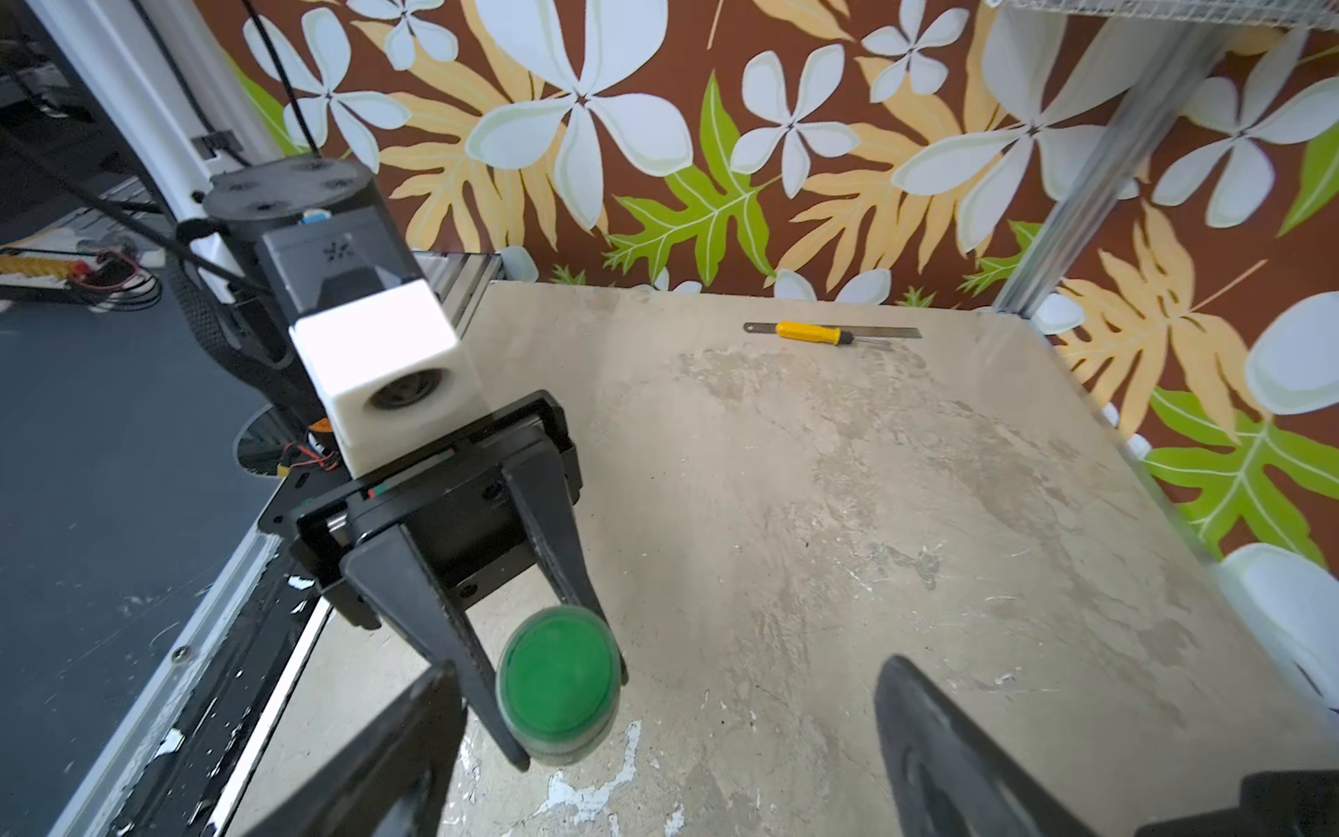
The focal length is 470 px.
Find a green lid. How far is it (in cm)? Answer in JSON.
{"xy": [560, 658], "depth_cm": 12.9}
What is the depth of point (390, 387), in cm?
11.7
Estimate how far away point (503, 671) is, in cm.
12.7
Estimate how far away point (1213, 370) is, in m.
0.444
